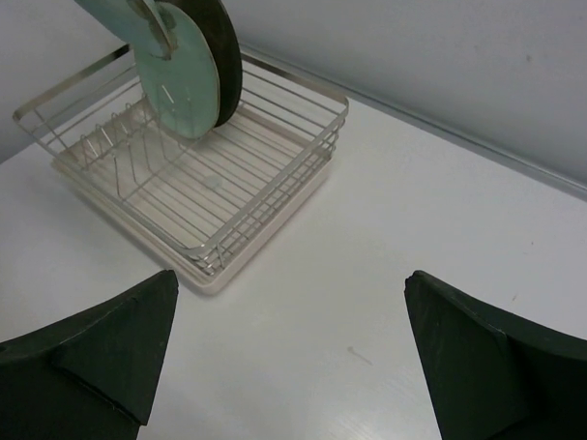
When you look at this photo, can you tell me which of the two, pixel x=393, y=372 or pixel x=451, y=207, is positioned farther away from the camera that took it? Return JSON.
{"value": "pixel x=451, y=207"}
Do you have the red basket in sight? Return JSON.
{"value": false}
